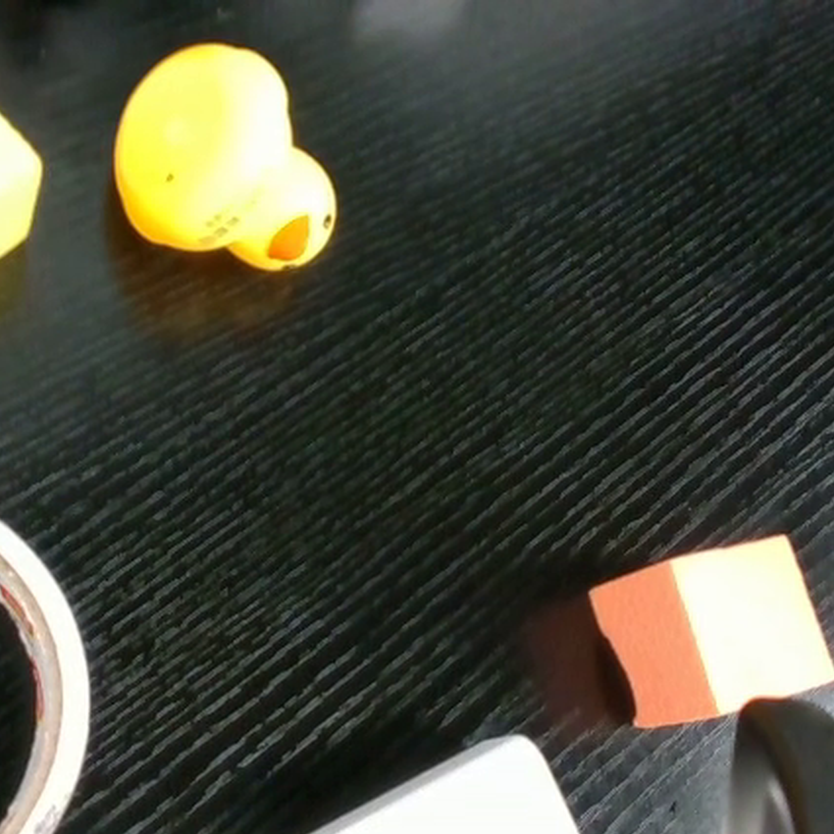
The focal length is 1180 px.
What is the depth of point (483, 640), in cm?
28.9
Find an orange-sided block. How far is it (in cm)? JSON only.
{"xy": [713, 628], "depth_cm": 27.7}
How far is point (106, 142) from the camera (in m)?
0.30
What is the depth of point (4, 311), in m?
0.27
